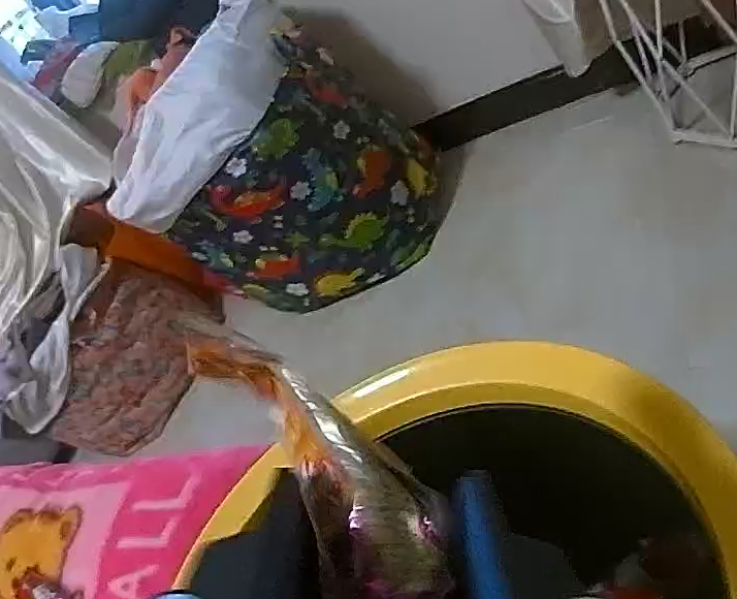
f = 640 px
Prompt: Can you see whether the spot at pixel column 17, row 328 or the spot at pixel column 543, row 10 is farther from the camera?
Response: spot at pixel column 17, row 328

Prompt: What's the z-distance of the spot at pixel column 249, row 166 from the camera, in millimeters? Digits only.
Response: 1108

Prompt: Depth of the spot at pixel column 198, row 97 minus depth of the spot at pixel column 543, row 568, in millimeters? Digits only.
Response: 977

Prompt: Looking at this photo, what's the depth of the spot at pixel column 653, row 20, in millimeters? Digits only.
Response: 911

